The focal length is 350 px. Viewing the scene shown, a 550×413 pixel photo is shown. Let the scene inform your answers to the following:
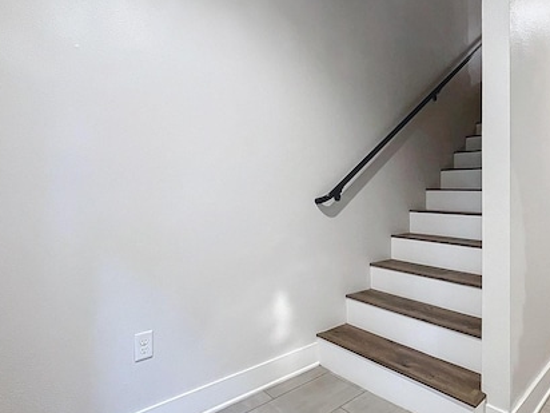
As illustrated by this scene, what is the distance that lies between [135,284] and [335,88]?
1.55 m

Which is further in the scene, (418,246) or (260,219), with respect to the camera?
(418,246)

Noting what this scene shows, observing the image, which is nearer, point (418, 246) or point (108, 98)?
point (108, 98)

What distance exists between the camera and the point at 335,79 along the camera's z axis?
7.11 feet

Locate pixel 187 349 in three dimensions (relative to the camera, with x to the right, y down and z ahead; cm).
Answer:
(-38, 65, 174)

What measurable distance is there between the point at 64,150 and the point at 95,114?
0.57 feet

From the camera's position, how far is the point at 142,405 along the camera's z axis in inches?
64.7

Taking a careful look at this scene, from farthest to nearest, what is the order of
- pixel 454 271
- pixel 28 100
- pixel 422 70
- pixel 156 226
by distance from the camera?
pixel 422 70
pixel 454 271
pixel 156 226
pixel 28 100

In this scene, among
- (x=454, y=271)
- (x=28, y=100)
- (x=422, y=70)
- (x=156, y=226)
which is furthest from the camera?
(x=422, y=70)

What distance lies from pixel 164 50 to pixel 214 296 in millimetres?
1150

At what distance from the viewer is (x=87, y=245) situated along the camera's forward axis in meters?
1.49

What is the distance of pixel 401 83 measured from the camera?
2.58 meters

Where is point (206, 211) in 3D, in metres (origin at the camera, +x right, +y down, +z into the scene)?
(-0.31, 0.02, 1.75)

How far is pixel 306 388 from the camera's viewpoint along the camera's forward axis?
1.93 meters

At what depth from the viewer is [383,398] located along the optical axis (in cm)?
177

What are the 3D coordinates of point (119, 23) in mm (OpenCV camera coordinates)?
(-608, -745, 1506)

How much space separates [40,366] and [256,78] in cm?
150

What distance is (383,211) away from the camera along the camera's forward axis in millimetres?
2494

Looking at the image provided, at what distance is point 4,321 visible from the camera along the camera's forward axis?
138cm

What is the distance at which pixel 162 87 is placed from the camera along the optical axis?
5.27 feet

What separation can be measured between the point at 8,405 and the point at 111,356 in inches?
12.2

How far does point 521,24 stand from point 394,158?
1.31 meters

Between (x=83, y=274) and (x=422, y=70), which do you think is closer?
(x=83, y=274)
